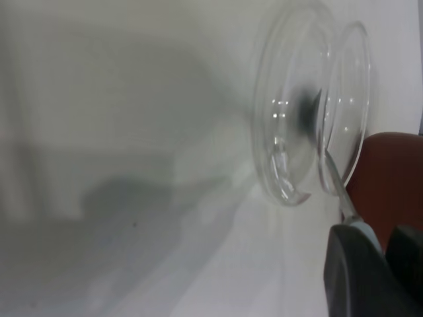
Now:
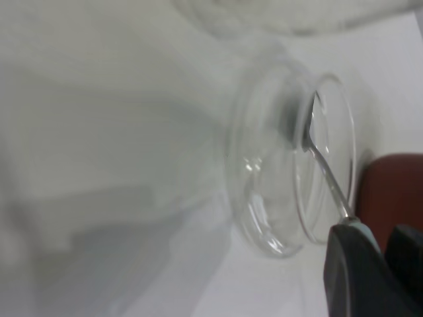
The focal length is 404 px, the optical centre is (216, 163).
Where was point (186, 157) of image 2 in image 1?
[224, 58]
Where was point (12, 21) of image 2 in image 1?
out of view
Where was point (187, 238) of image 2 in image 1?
[213, 141]
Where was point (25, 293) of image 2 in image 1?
[70, 131]
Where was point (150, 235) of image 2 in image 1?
[183, 123]
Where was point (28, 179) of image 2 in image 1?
[88, 12]
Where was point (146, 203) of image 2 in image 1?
[185, 88]
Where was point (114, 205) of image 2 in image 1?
[158, 77]
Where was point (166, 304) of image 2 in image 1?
[186, 199]
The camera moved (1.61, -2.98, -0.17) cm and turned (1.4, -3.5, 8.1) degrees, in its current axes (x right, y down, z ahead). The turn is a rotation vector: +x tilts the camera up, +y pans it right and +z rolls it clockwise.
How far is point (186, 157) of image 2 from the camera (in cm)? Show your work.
Match in image 1: (224, 58)
Lens distortion: small
With the camera's turn undone = (224, 58) rotated by (-1.4, 3.5, -8.1) degrees = (234, 66)
Parallax in y = 66 − 157 = -91 px
Pixels from centre = 66 − 163 = -97 px
Depth = (focal length × move down − pixels from centre × move ahead) / parallax = (404 × (-2.98) − (-97) × (-0.17)) / (-91) = (-1203.92 − 16.49) / (-91) = -1220.41 / (-91) = 13.4 cm
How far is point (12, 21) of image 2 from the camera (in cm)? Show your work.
Match in image 1: out of view, so can't triangulate
Depth by eye ≈ 8.7 cm
